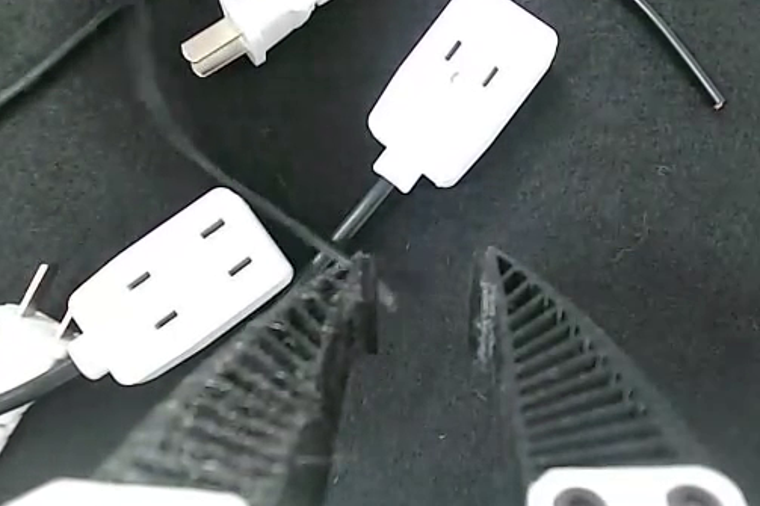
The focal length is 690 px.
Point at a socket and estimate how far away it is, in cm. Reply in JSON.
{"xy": [464, 82], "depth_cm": 17.4}
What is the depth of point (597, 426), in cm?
9.1
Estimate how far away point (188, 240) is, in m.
0.170
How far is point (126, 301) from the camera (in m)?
0.167
